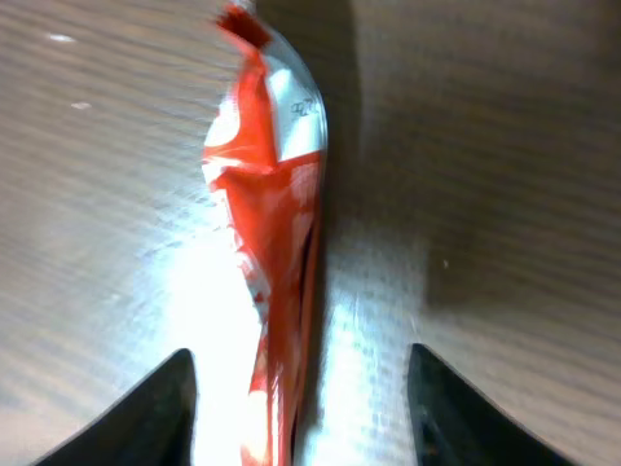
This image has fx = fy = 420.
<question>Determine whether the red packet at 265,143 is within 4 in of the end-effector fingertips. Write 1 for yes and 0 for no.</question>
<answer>1</answer>
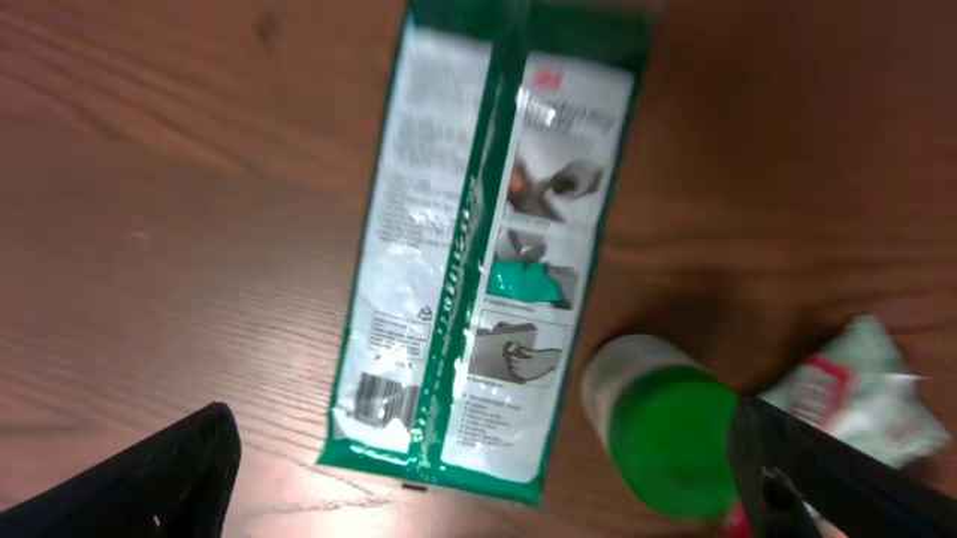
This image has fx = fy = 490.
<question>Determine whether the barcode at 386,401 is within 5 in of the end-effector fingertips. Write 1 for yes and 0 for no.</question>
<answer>0</answer>
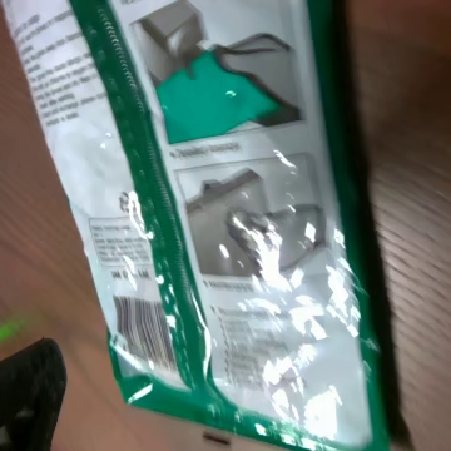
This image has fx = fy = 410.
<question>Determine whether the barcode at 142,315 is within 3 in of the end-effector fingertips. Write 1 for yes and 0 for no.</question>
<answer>0</answer>
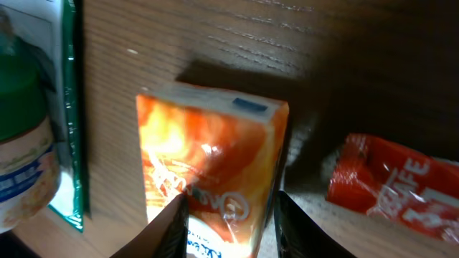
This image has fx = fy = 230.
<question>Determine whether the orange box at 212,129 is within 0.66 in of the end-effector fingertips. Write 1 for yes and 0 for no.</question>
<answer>0</answer>
